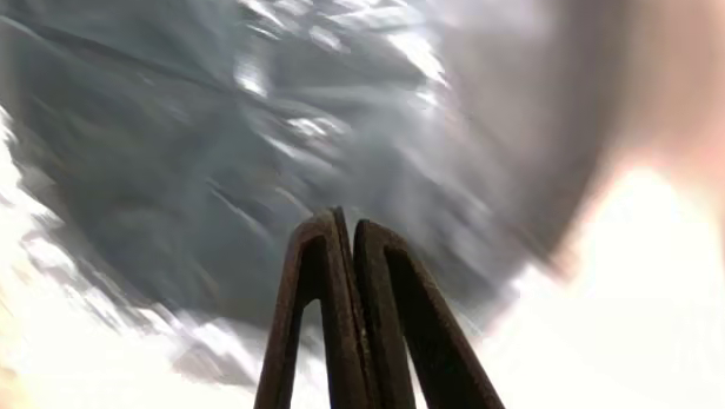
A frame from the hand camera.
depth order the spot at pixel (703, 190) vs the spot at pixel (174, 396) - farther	The spot at pixel (174, 396)
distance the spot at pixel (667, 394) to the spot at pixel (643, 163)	166 millimetres
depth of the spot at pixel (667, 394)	541 millimetres
